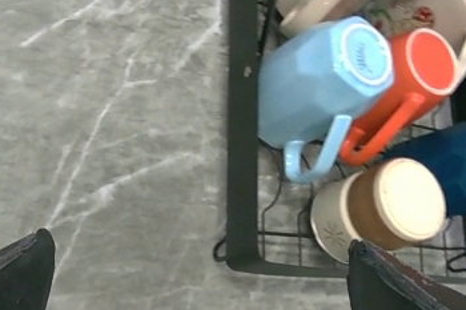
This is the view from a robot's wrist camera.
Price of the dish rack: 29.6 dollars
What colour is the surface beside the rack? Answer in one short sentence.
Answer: The surface is grey with whitish veins.
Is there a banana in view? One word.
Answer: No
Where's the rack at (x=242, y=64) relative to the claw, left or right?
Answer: right
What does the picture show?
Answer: Several mugs lie upside down in a dark wire rack on a grey marbled surface, with gripper fingers at the bottom edge.
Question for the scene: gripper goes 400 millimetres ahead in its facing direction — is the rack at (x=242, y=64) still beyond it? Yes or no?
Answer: no
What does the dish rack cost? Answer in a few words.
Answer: 29.6 dollars
